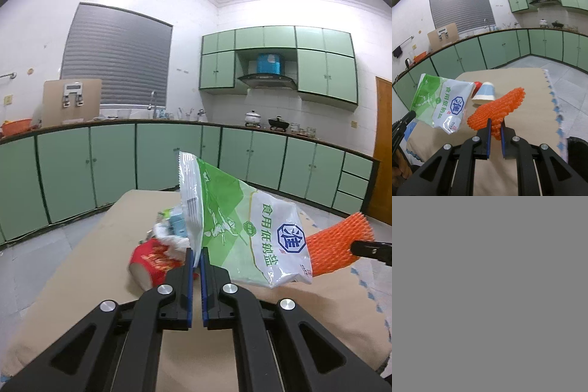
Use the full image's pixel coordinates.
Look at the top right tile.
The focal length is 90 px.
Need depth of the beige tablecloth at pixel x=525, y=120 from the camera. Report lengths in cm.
22.8
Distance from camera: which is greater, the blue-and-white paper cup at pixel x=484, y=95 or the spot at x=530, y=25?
spot at x=530, y=25
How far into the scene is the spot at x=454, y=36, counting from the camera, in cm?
131.4
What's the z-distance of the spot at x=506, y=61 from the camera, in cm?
186.0
